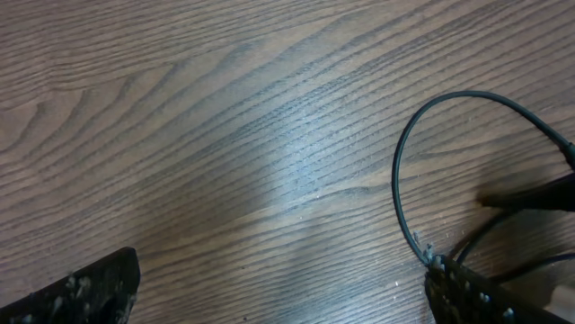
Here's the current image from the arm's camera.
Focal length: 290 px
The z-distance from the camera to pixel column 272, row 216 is 0.21m.
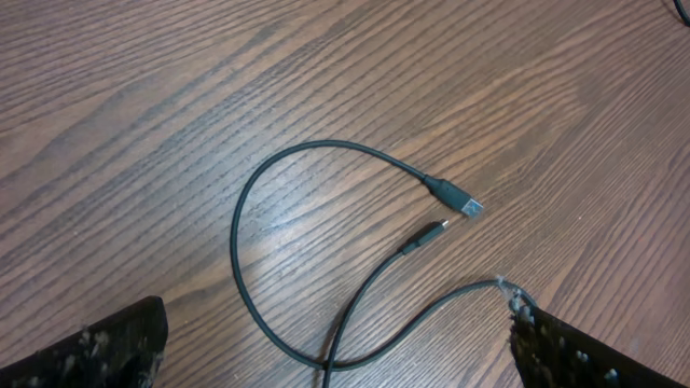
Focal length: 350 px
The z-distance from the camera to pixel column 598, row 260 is 0.31m.
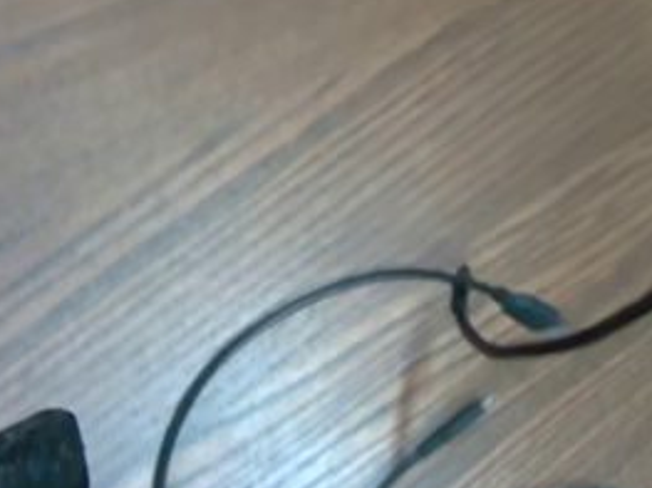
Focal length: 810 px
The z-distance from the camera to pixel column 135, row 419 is 0.36m.
